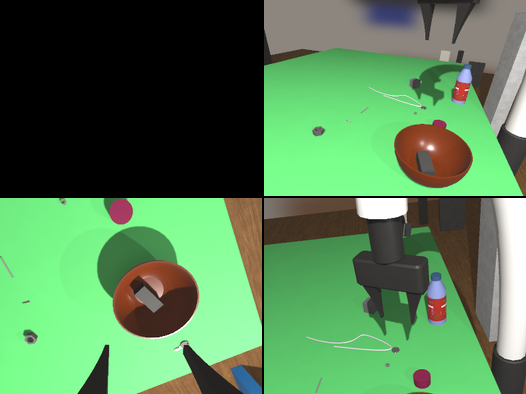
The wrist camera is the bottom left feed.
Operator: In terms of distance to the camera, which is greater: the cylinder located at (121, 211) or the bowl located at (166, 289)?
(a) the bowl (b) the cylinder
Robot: a
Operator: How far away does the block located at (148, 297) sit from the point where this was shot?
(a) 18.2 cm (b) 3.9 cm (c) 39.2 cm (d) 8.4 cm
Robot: c
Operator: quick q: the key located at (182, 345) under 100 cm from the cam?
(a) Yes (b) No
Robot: a
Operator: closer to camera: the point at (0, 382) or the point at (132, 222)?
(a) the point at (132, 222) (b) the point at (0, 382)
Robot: a
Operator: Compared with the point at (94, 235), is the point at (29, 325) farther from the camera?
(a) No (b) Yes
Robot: b
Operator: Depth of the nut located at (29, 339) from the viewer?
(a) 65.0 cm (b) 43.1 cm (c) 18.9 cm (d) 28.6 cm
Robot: b
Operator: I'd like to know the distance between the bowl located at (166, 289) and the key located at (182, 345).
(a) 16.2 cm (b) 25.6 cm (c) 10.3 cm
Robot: a
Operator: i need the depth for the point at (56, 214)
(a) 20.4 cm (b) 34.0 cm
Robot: b
